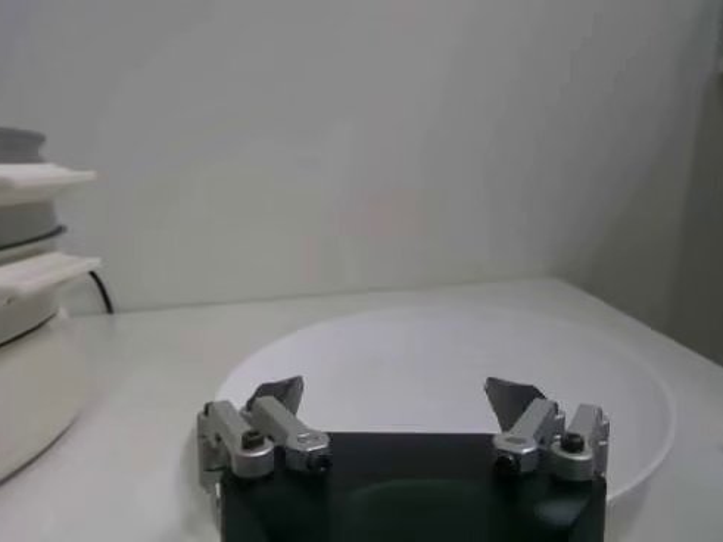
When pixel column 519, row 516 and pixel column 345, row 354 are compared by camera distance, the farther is pixel column 345, row 354.
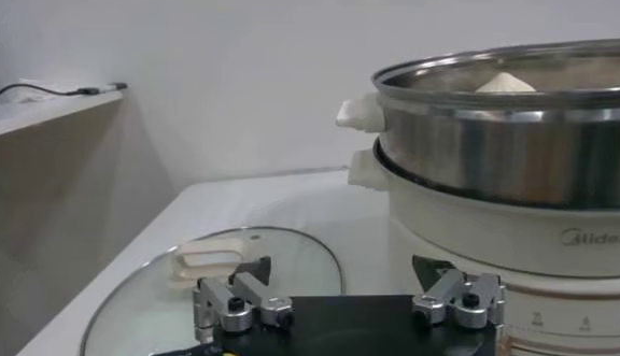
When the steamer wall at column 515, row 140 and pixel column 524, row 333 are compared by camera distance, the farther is pixel column 524, row 333.
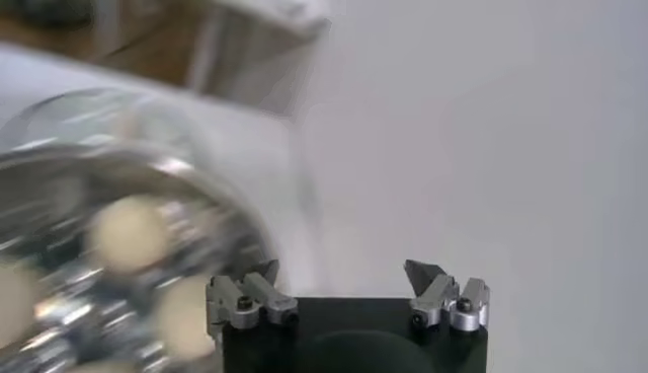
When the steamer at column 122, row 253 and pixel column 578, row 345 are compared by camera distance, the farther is the steamer at column 122, row 253.
